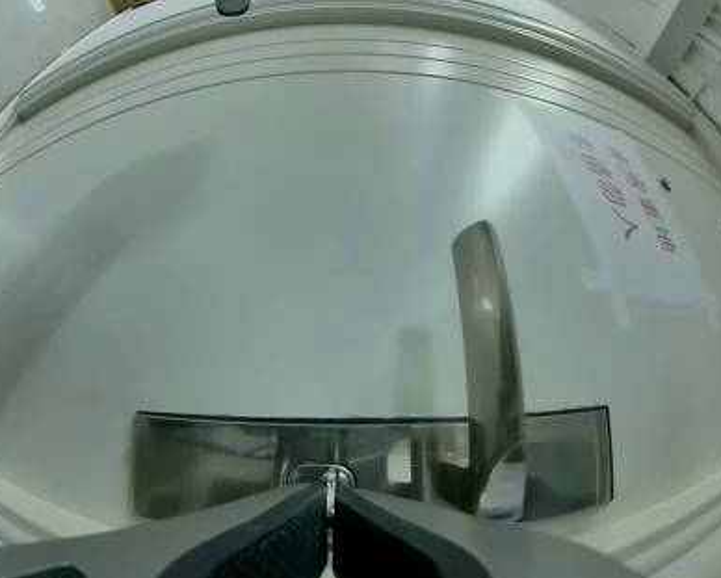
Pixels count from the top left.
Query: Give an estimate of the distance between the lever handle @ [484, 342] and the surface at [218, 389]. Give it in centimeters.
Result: Approx. 15.5 cm.
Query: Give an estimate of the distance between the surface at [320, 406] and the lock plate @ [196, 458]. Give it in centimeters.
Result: Approx. 8.4 cm.
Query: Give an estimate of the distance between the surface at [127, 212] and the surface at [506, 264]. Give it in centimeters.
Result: Approx. 34.1 cm.
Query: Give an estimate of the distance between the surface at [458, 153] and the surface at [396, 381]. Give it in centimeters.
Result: Approx. 23.5 cm.
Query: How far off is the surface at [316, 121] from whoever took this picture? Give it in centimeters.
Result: Approx. 28.7 cm.
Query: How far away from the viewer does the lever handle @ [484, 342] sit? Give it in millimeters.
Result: Approx. 113 mm.
